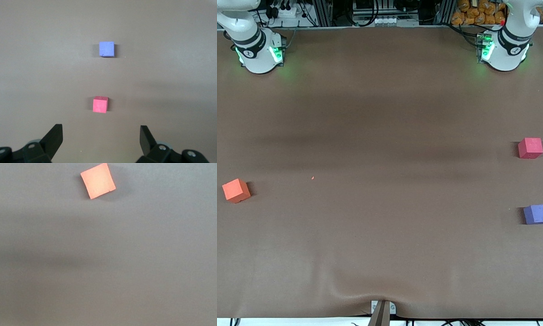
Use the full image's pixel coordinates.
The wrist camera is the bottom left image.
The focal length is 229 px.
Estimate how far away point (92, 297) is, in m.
0.659
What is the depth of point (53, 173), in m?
0.549
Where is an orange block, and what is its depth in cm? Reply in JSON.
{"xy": [98, 181], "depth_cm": 50.7}
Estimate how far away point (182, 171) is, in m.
0.527
